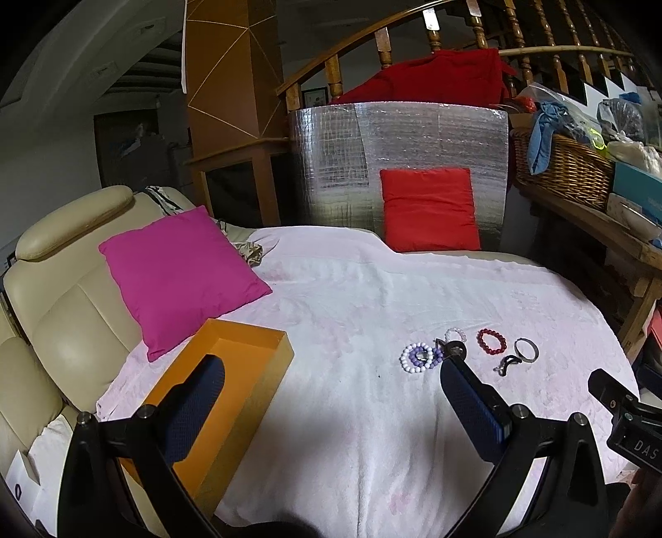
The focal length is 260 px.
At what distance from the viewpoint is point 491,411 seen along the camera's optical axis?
6.4 centimetres

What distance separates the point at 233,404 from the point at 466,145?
121.9cm

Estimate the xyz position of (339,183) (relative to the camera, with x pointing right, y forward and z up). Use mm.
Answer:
(42, 1139, 478)

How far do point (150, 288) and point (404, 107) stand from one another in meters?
1.14

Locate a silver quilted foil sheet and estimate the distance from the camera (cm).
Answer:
(331, 162), 108.9 cm

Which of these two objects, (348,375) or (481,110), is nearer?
(348,375)

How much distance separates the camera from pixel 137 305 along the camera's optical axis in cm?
48.6

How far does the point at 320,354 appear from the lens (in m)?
0.47

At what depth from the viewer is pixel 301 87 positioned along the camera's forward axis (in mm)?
1042

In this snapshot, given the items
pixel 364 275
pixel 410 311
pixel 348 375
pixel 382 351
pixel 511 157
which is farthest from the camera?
pixel 511 157

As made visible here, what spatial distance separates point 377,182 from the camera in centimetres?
109.3

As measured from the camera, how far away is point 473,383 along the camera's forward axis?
0.08 metres

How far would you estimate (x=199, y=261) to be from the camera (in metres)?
0.61

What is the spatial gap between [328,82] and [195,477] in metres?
1.44

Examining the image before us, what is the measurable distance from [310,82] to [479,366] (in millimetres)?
1489

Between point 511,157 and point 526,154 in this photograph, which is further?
point 511,157

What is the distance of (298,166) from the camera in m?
1.12

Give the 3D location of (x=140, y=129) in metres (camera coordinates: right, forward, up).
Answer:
(-3.159, 2.723, 2.570)
